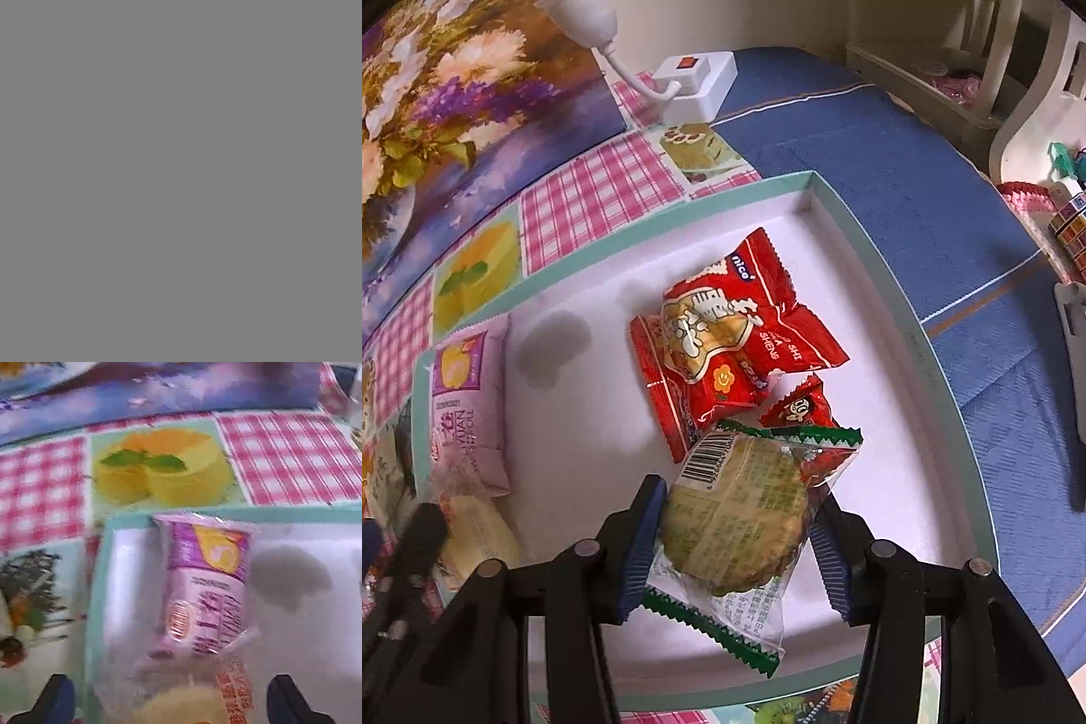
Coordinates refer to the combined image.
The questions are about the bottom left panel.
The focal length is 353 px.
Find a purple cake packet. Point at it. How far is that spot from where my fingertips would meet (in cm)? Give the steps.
Where the fingertips would meet: at (167, 681), depth ≈ 13.1 cm
Purple cake packet: at (207, 585), depth ≈ 17.2 cm
Ahead = object depth - fingertip depth = 17.2 - 13.1 = 4.1 cm
Right of the fingertips ≈ 2.0 cm
Down from the fingertips ≈ -3.6 cm
Straight-line distance = √(ahead² + right² + down²) = √(4.1² + 2.0² + (-3.6)²) = 5.8 cm
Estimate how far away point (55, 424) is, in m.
0.298
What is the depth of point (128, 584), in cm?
21.5
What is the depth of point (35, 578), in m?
0.228
